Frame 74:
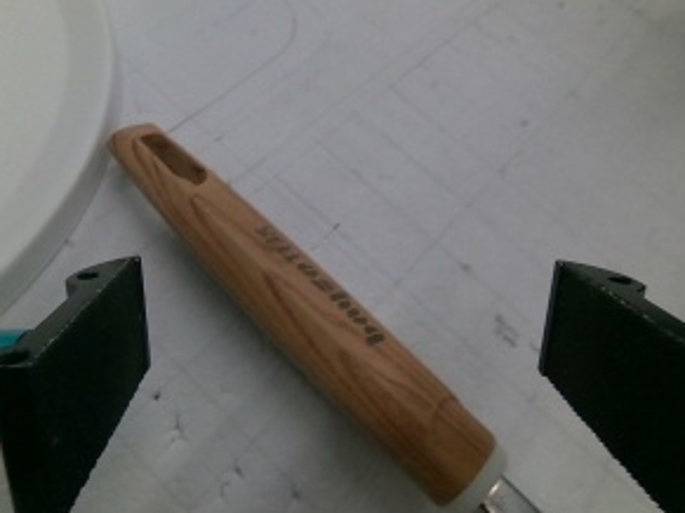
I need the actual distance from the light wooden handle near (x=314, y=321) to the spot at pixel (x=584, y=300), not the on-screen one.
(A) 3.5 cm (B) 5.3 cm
(B) 5.3 cm
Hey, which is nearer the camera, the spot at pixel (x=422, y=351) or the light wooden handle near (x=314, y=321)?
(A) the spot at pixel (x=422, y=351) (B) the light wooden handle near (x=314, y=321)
(B) the light wooden handle near (x=314, y=321)
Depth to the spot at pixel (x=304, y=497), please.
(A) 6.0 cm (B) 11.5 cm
(B) 11.5 cm
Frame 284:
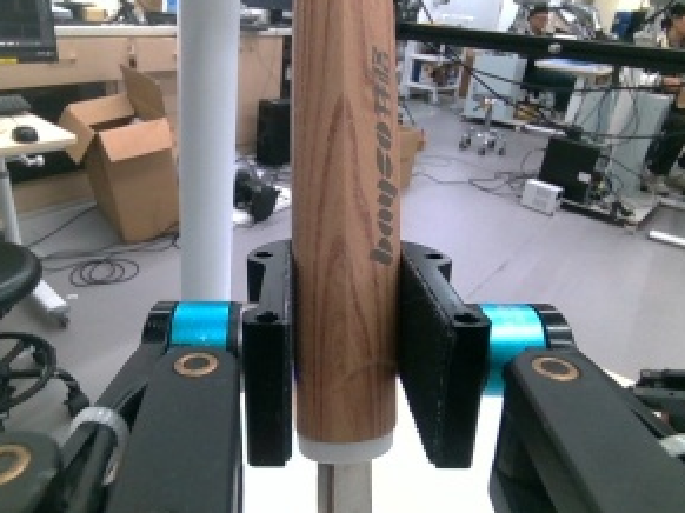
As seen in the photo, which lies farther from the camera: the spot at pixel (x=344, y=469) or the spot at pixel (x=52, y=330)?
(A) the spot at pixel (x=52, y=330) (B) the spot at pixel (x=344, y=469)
(A) the spot at pixel (x=52, y=330)
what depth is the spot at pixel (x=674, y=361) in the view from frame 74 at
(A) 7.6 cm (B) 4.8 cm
(A) 7.6 cm
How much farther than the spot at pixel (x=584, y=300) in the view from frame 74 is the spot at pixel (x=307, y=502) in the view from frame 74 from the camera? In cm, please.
2.0 cm
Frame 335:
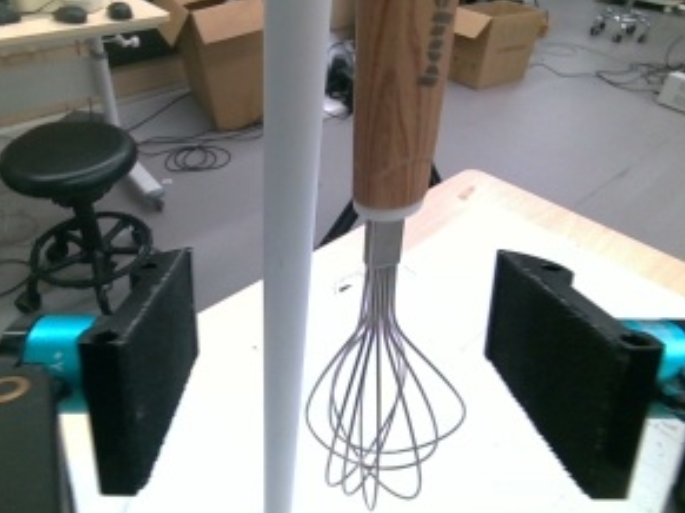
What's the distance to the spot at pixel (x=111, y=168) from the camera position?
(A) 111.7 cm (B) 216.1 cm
(A) 111.7 cm
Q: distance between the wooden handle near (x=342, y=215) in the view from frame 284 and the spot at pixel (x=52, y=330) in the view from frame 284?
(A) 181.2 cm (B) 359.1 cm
(A) 181.2 cm
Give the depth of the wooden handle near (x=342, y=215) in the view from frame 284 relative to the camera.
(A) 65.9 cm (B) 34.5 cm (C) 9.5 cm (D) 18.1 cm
(C) 9.5 cm
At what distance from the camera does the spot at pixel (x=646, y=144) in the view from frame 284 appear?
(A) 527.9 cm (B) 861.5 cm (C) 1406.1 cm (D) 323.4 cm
(D) 323.4 cm
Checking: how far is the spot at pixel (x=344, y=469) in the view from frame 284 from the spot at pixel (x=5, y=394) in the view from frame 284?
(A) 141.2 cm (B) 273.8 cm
(A) 141.2 cm
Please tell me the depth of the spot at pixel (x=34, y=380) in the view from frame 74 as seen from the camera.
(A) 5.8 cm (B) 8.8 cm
(A) 5.8 cm
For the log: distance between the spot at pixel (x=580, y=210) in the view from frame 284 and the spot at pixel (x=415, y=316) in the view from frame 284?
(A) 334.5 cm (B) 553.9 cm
(A) 334.5 cm
